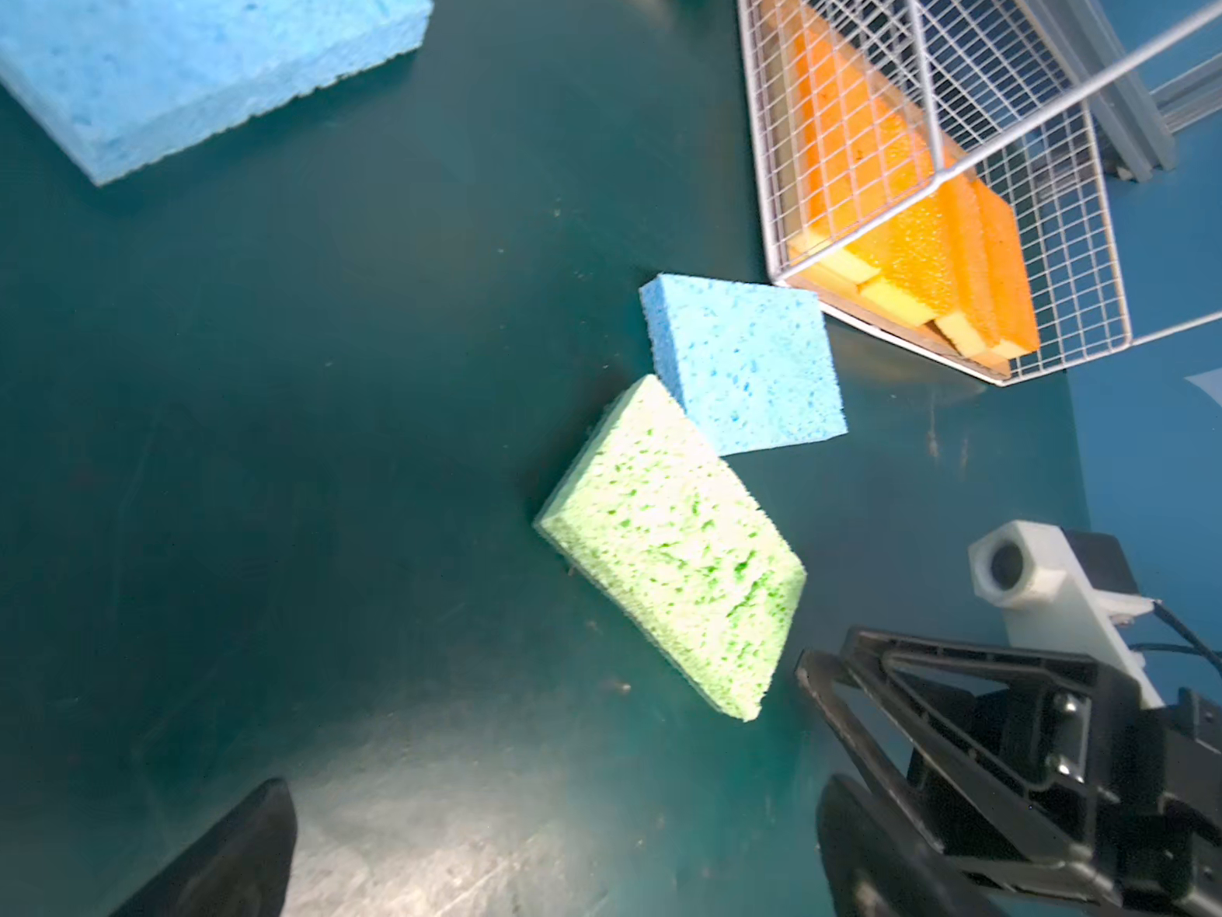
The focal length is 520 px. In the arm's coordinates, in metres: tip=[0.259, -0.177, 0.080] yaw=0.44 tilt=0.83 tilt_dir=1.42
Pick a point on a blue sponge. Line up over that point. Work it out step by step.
Blue sponge: pixel (744, 364)
Going straight down, the gripper lands at: (423, 722)
Error right in the picture ≈ 0.136 m
Error up in the picture ≈ 0.129 m
Picture right, in the arm's axes = (cos(yaw), sin(yaw)) = (cos(0.44), sin(0.44)) = (0.905, 0.426)
Picture up, in the arm's axes = (-sin(yaw), cos(yaw)) = (-0.426, 0.905)
Move = error right × picture right + error up × picture up = 0.136 × (0.905, 0.426) + 0.129 × (-0.426, 0.905) = (0.068, 0.175) m
Goal = tip + move = (0.259, -0.177) + (0.068, 0.175) = (0.327, -0.002) m
Length of the move = √(0.068² + 0.175²) = 0.188 m
Already lined up (within 0.02 m)? 0.188 ≥ 0.02, so no
